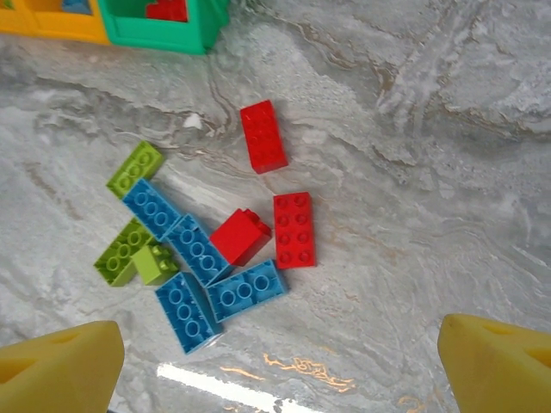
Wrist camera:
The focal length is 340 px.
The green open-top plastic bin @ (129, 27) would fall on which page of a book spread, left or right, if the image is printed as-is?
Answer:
left
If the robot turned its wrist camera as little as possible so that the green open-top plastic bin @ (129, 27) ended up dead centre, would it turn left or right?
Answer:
left
